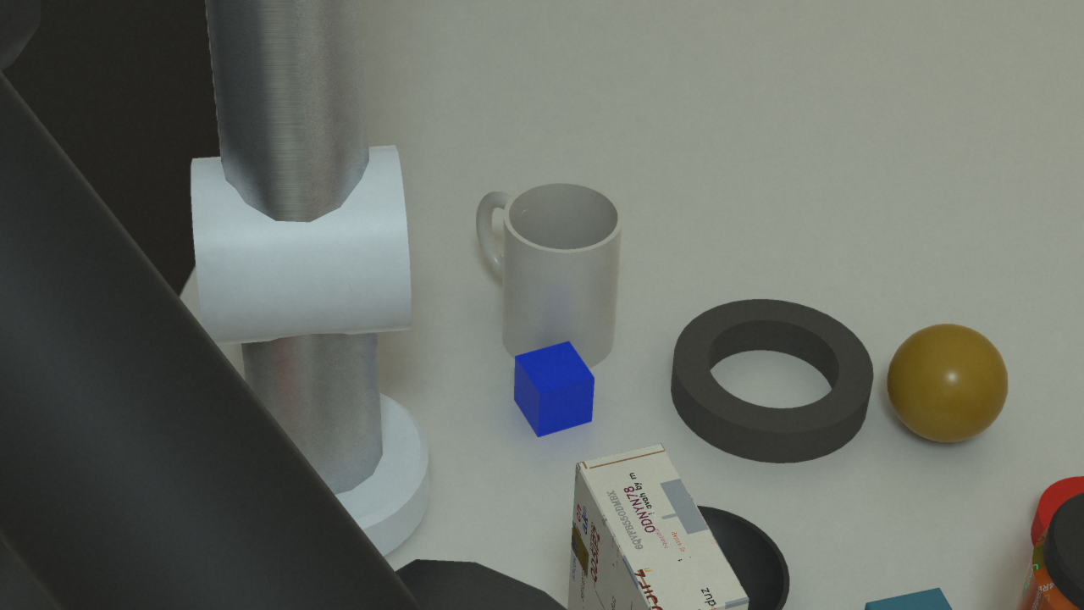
What's the range from the camera to the ball at x=947, y=383? Answer in centimetres. Tell me briefly.
About 94.1 cm.
Depth to the block at x=554, y=389, please. Answer in centimetres. Tell me briefly.
Somewhere near 96.0 cm.
How far does the camera sit from the point at x=338, y=198? Answer in centimetres. Tell me briefly.
Maybe 78.6 cm.
From the camera, how far is the mug at x=553, y=278? Answer in centimetres. Tell me briefly.
It's 97.4 cm away.
When you look at this picture and think about how far things are from the camera, which would you say is nearer, the point at x=579, y=215 or the point at x=59, y=296? Tell me briefly.
The point at x=59, y=296, it seems.
How far would I have to move to get from the mug at x=553, y=278 to the point at x=732, y=157 in a straight line? Answer in centimetres. Tell me briefly.
It comes to 26.9 cm.
What's the z-distance of the point at x=732, y=157 from the camera? Answer in centimetres. Tell me briefly.
Looks like 119.5 cm.
